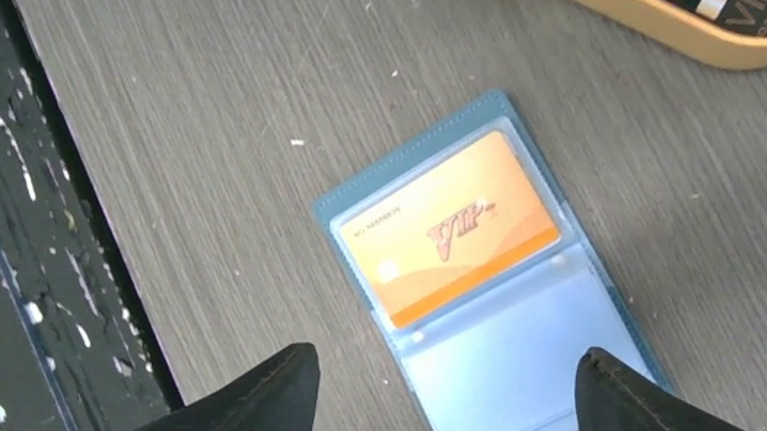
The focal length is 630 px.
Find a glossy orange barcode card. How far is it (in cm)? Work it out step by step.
Position in the image: (464, 223)
Edge pixels: (366, 279), (530, 182)
Apparent size = √((530 − 366)² + (279 − 182)²) = 191 px
Real size ≈ 8.5 cm
Depth = focal length × real size ÷ apparent size = 630 × 8.5 ÷ 191 = 28.0 cm
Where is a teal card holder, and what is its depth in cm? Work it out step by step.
Position in the image: (490, 351)
Edge pixels: (394, 356), (593, 249)
Apparent size = √((593 − 394)² + (356 − 249)²) = 226 px
Real size ≈ 10.0 cm
Depth = focal length × real size ÷ apparent size = 630 × 10.0 ÷ 226 = 27.9 cm
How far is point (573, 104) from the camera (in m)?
0.275
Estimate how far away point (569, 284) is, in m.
0.266
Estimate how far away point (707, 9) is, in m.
0.242
